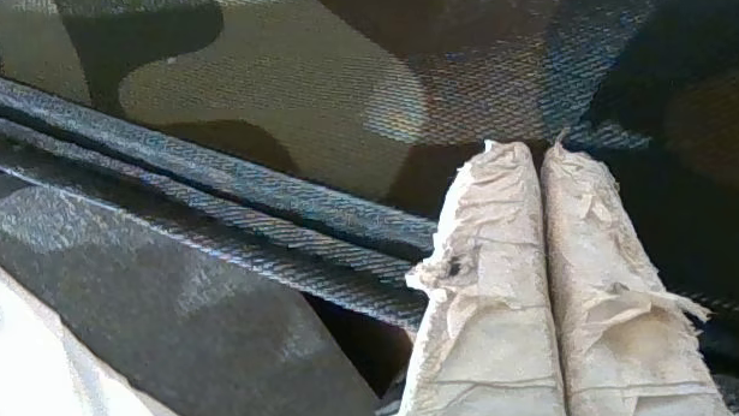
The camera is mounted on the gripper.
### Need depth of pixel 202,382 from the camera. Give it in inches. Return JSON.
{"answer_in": 35.5}

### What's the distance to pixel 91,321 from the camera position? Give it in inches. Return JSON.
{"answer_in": 31.7}

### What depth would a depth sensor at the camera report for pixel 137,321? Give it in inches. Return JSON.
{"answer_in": 33.1}

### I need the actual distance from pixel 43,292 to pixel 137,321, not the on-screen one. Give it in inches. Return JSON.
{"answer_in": 4.1}

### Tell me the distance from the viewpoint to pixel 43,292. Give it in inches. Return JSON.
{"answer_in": 30.2}

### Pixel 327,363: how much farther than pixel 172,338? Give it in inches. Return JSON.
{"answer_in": 7.1}

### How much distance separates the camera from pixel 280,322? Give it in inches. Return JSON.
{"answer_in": 38.6}

